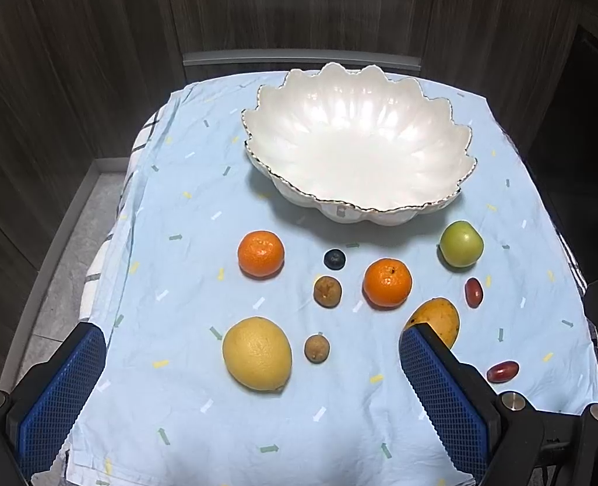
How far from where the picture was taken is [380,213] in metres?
0.34

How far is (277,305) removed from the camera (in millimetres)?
339

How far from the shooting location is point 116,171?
105.8 centimetres

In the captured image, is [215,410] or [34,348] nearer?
[215,410]

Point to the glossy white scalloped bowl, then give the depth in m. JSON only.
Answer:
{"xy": [359, 145], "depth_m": 0.468}

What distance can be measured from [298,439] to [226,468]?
0.06 m

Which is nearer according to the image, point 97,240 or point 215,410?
point 215,410

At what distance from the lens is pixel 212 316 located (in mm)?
327

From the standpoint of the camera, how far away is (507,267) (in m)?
0.36

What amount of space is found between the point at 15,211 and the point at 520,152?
1.39 m

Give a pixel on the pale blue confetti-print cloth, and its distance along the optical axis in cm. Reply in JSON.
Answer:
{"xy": [199, 440], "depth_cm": 25.8}

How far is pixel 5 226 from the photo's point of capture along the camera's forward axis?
62.4 centimetres

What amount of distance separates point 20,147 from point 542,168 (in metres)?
1.38

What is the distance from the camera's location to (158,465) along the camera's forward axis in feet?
0.78

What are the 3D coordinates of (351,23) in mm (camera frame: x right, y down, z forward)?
(132, -483, 687)

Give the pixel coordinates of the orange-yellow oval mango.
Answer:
(436, 316)

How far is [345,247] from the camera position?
38.1 cm

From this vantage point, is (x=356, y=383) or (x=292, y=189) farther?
(x=292, y=189)

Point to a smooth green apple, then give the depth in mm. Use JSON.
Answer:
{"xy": [461, 243], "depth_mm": 340}

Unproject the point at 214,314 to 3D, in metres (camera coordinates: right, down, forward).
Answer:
(-0.078, 0.069, 0.328)

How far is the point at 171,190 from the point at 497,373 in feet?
1.35

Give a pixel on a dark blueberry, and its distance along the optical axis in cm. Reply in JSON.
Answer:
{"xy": [334, 259], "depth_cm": 36.1}
